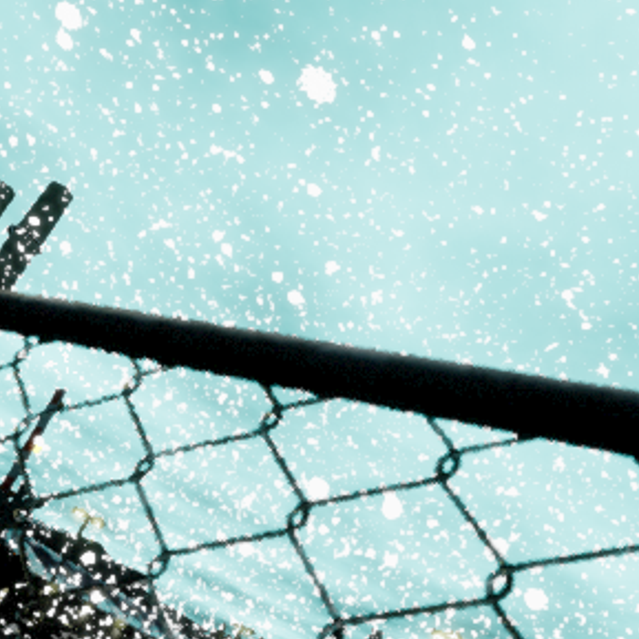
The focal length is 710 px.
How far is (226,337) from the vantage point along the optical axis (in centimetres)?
56

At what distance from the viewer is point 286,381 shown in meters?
0.54

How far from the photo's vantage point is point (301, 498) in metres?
0.50

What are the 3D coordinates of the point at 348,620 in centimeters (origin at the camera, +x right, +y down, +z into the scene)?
(2, 19, 42)

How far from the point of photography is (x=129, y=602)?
191 feet

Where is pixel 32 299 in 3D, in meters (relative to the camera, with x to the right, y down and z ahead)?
(-0.27, -0.01, 0.68)

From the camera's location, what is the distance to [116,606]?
53.2m

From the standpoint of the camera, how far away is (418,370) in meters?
0.48

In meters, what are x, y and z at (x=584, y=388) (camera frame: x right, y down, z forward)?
(0.16, 0.04, 0.44)

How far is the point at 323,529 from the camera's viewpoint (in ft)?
33.4

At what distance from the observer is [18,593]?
5001cm

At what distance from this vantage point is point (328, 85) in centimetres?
276
